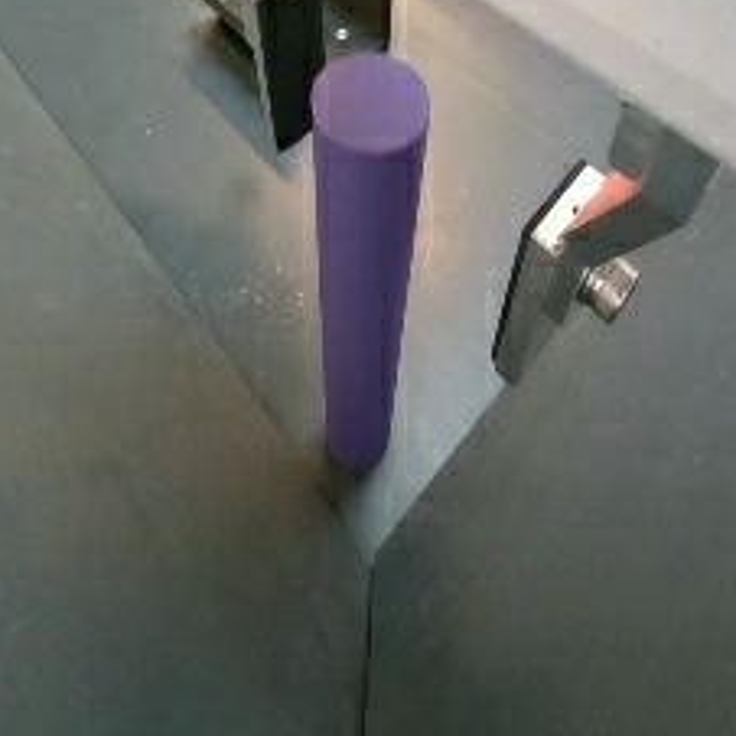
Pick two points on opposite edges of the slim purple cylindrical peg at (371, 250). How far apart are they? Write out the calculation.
True size ≈ 14.7 cm
Edge pixels: (371, 53), (371, 467)
Size in the image = 467 - 53 = 414 px
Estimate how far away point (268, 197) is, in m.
0.325
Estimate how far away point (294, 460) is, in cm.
23.5
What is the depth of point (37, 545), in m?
0.138
